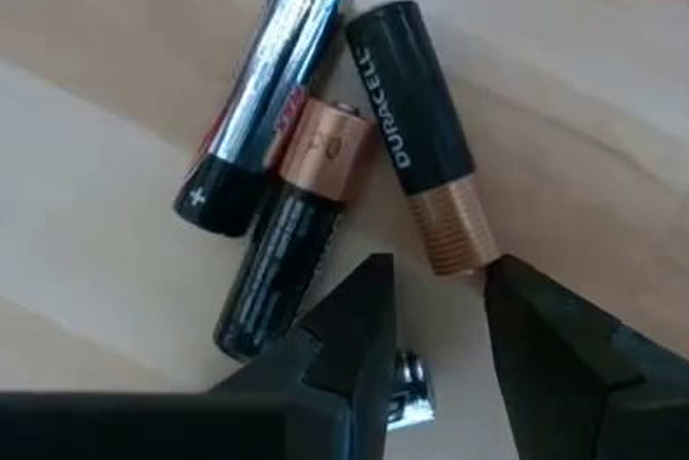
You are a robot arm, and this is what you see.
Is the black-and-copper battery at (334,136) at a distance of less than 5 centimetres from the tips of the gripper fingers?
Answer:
Yes.
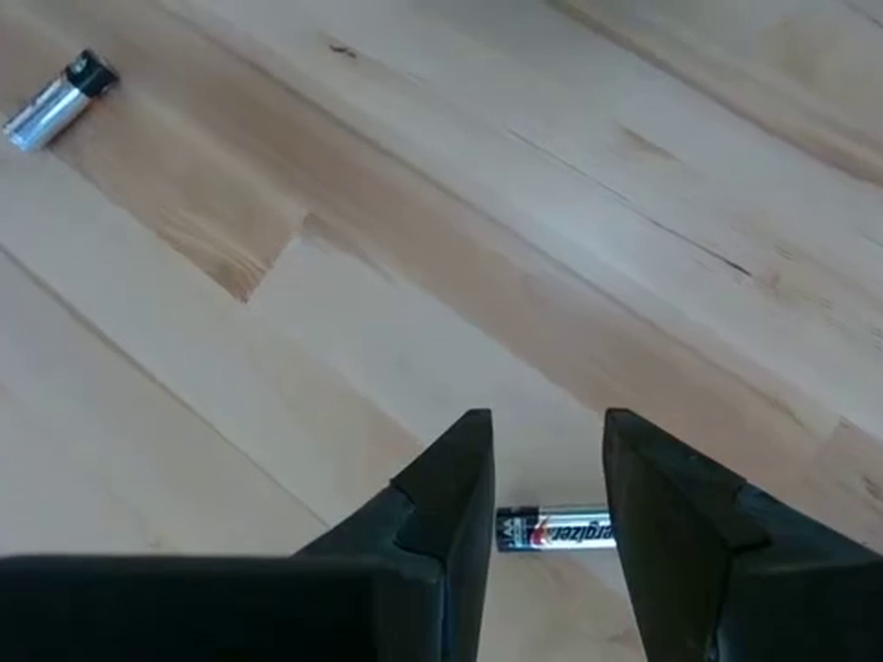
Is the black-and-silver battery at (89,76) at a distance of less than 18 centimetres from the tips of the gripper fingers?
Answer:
No.
